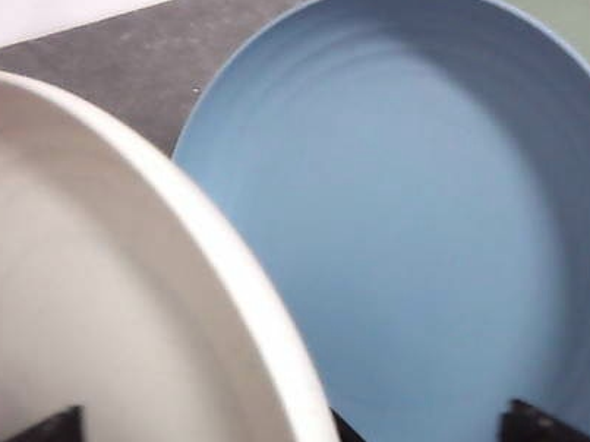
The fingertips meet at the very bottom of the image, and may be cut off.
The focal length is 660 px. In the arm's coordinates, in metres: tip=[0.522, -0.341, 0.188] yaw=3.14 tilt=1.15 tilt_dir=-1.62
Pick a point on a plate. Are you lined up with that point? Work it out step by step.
Plate: pixel (37, 306)
Going straight down, the gripper lands at: (294, 425)
Offset right in the image ≈ -0.070 m
Offset up in the image ≈ 0.057 m
Image right, in the arm's axes = (cos(yaw), sin(yaw)) = (cos(3.14), sin(3.14)) = (-1.000, 0.002)
Image up, in the arm's axes = (-sin(yaw), cos(yaw)) = (-0.002, -1.000)
Move = offset right · image right + offset up · image up = -0.070 · (-1.000, 0.002) + 0.057 · (-0.002, -1.000) = (0.070, -0.057) m
Goal = tip + move = (0.522, -0.341) + (0.070, -0.057) = (0.592, -0.398) m
Length of the move = √(0.070² + (-0.057)²) = 0.090 m
Lined up (within 0.02 m)? 0.090 ≥ 0.02, so no
